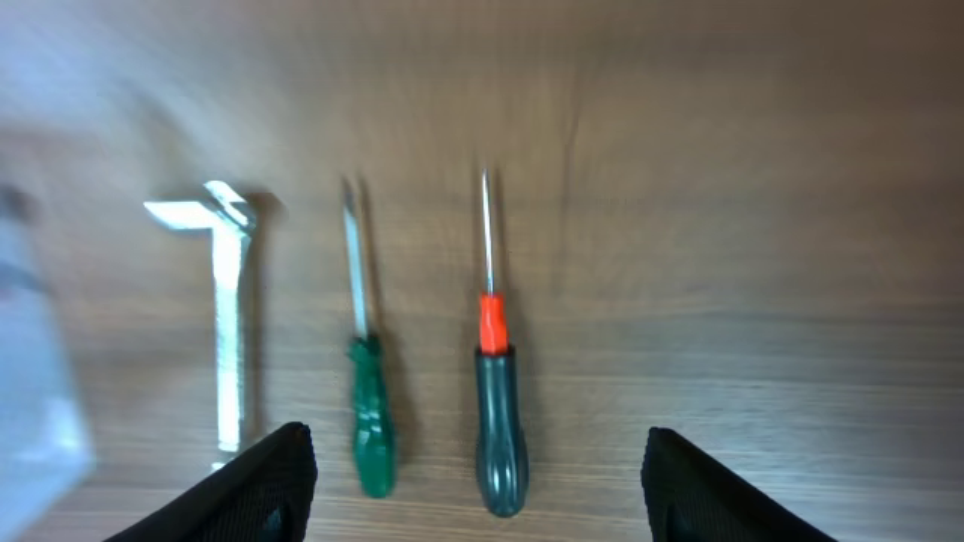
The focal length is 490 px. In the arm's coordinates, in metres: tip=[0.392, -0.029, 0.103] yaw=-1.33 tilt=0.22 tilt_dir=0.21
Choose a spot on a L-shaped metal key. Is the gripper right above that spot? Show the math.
L-shaped metal key: pixel (226, 325)
Spot straight below the gripper: (477, 303)
Gap right in the image ≈ -0.110 m
Gap up in the image ≈ -0.014 m
Image right, in the arm's axes = (cos(yaw), sin(yaw)) = (cos(-1.33), sin(-1.33)) = (0.238, -0.971)
Image up, in the arm's axes = (-sin(yaw), cos(yaw)) = (0.971, 0.238)
Move = gap right × image right + gap up × image up = -0.110 × (0.238, -0.971) + (-0.014) × (0.971, 0.238) = (-0.040, 0.103) m
Target = tip + move = (0.392, -0.029) + (-0.040, 0.103) = (0.352, 0.074) m
Length of the move = √((-0.040)² + 0.103²) = 0.110 m
Lined up (within 0.02 m)? 0.110 ≥ 0.02, so no
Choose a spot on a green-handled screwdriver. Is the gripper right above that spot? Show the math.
Green-handled screwdriver: pixel (369, 429)
Spot straight below the gripper: (477, 303)
Gap right in the image ≈ -0.045 m
Gap up in the image ≈ -0.054 m
Image right, in the arm's axes = (cos(yaw), sin(yaw)) = (cos(-1.33), sin(-1.33)) = (0.238, -0.971)
Image up, in the arm's axes = (-sin(yaw), cos(yaw)) = (0.971, 0.238)
Move = gap right × image right + gap up × image up = -0.045 × (0.238, -0.971) + (-0.054) × (0.971, 0.238) = (-0.063, 0.031) m
Target = tip + move = (0.392, -0.029) + (-0.063, 0.031) = (0.329, 0.002) m
Length of the move = √((-0.063)² + 0.031²) = 0.070 m
Lined up (within 0.02 m)? 0.070 ≥ 0.02, so no
